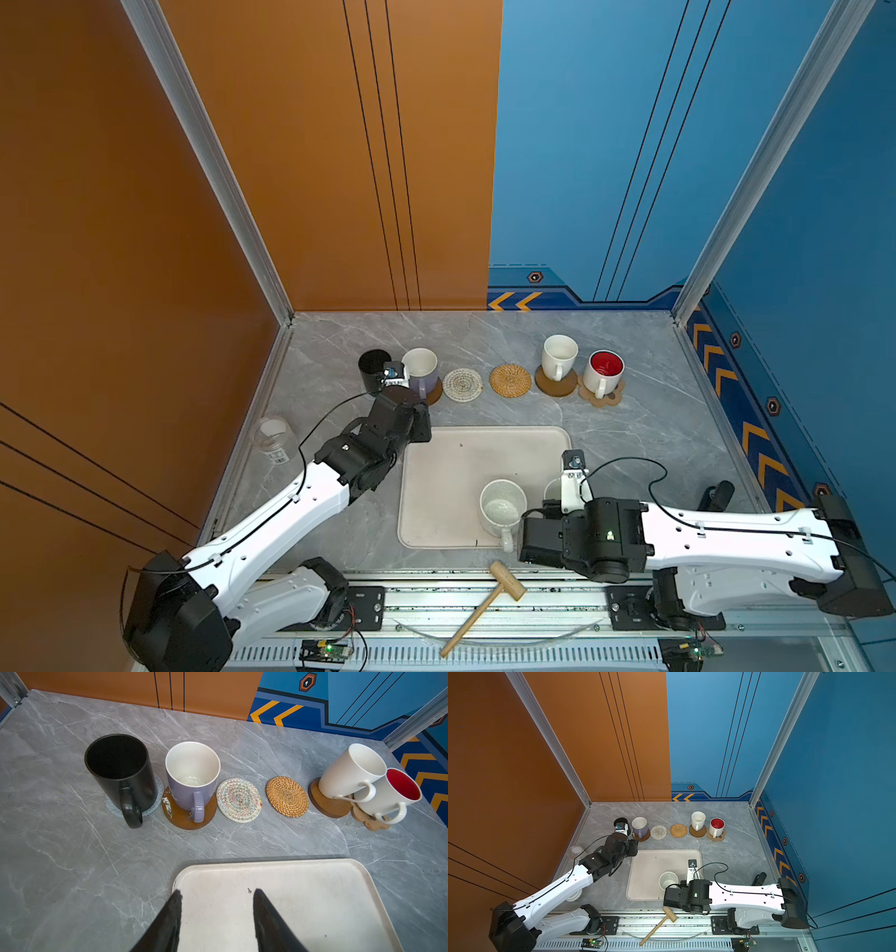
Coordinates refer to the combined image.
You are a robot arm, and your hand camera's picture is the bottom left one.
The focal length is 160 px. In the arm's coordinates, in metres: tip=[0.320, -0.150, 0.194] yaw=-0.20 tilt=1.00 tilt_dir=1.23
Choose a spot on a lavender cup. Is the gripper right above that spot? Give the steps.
Lavender cup: pixel (192, 775)
Where the gripper would land: (193, 903)
Offset right in the image ≈ -0.018 m
Offset up in the image ≈ 0.216 m
Image right, in the arm's axes = (cos(yaw), sin(yaw)) = (cos(-0.20), sin(-0.20)) = (0.980, -0.199)
Image up, in the arm's axes = (-sin(yaw), cos(yaw)) = (0.199, 0.980)
Move = offset right · image right + offset up · image up = -0.018 · (0.980, -0.199) + 0.216 · (0.199, 0.980) = (0.025, 0.215) m
Target = tip + move = (0.320, -0.150) + (0.025, 0.215) = (0.345, 0.065) m
Distance to move = √(0.025² + 0.215²) = 0.216 m
Lined up (within 0.02 m)? 0.216 ≥ 0.02, so no
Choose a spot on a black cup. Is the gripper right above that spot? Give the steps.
Black cup: pixel (118, 769)
Where the gripper would land: (193, 903)
Offset right in the image ≈ -0.149 m
Offset up in the image ≈ 0.197 m
Image right, in the arm's axes = (cos(yaw), sin(yaw)) = (cos(-0.20), sin(-0.20)) = (0.980, -0.199)
Image up, in the arm's axes = (-sin(yaw), cos(yaw)) = (0.199, 0.980)
Move = offset right · image right + offset up · image up = -0.149 · (0.980, -0.199) + 0.197 · (0.199, 0.980) = (-0.107, 0.223) m
Target = tip + move = (0.320, -0.150) + (-0.107, 0.223) = (0.213, 0.073) m
Distance to move = √((-0.107)² + 0.223²) = 0.247 m
Lined up (within 0.02 m)? 0.247 ≥ 0.02, so no
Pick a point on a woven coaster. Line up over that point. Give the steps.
Woven coaster: pixel (238, 800)
Where the gripper would land: (193, 903)
Offset right in the image ≈ 0.085 m
Offset up in the image ≈ 0.183 m
Image right, in the arm's axes = (cos(yaw), sin(yaw)) = (cos(-0.20), sin(-0.20)) = (0.980, -0.199)
Image up, in the arm's axes = (-sin(yaw), cos(yaw)) = (0.199, 0.980)
Move = offset right · image right + offset up · image up = 0.085 · (0.980, -0.199) + 0.183 · (0.199, 0.980) = (0.120, 0.162) m
Target = tip + move = (0.320, -0.150) + (0.120, 0.162) = (0.440, 0.012) m
Distance to move = √(0.120² + 0.162²) = 0.202 m
Lined up before moving (within 0.02 m)? 0.202 ≥ 0.02, so no
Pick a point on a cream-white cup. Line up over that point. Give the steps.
Cream-white cup: pixel (349, 774)
Where the gripper would land: (193, 903)
Offset right in the image ≈ 0.291 m
Offset up in the image ≈ 0.209 m
Image right, in the arm's axes = (cos(yaw), sin(yaw)) = (cos(-0.20), sin(-0.20)) = (0.980, -0.199)
Image up, in the arm's axes = (-sin(yaw), cos(yaw)) = (0.199, 0.980)
Move = offset right · image right + offset up · image up = 0.291 · (0.980, -0.199) + 0.209 · (0.199, 0.980) = (0.327, 0.147) m
Target = tip + move = (0.320, -0.150) + (0.327, 0.147) = (0.647, -0.003) m
Distance to move = √(0.327² + 0.147²) = 0.359 m
Lined up before moving (within 0.02 m)? 0.359 ≥ 0.02, so no
